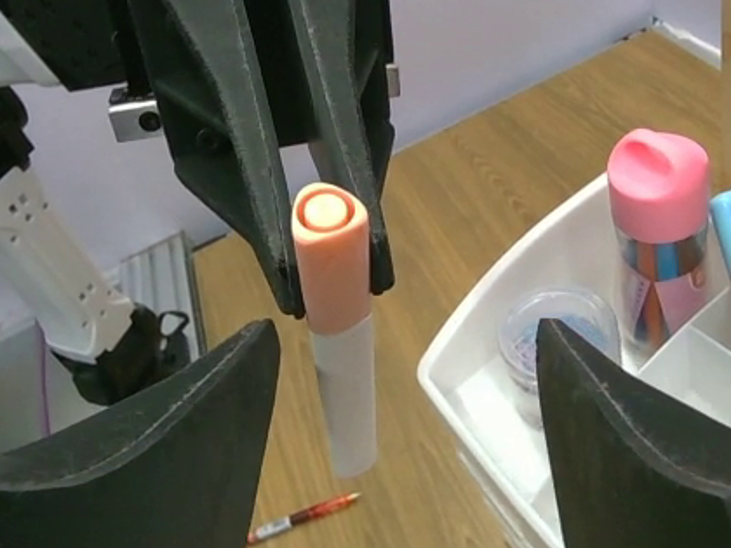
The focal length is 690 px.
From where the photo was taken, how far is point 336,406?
0.159m

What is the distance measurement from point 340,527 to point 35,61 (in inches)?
16.84

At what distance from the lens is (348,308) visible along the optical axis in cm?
12.3

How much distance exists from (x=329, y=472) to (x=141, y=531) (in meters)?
0.568

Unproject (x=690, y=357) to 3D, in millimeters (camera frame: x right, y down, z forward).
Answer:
(152, 39, 308)

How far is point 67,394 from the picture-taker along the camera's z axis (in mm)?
836

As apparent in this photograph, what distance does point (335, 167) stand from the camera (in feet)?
0.416

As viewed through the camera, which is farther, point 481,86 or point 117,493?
point 481,86

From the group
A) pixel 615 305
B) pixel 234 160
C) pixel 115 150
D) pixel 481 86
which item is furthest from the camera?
pixel 481 86

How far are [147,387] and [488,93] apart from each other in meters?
0.600

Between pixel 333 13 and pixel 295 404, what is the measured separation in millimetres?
596

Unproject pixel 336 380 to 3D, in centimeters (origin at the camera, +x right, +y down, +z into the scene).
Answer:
(-0.6, 2.2, 14.7)

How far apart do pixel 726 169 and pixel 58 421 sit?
73.5 cm

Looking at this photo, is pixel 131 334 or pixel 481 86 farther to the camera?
pixel 481 86

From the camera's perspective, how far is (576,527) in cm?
10.3

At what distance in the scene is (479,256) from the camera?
739 mm

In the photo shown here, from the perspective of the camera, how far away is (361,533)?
579mm

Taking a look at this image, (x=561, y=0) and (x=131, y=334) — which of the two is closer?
(x=131, y=334)

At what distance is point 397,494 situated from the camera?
1.934ft

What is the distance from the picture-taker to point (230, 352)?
125 millimetres

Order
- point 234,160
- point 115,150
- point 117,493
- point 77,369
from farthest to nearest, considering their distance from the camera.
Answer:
point 115,150 → point 77,369 → point 234,160 → point 117,493

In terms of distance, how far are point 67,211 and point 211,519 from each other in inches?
34.92

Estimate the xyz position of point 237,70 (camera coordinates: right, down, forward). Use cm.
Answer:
(-2.4, -3.8, 12.8)
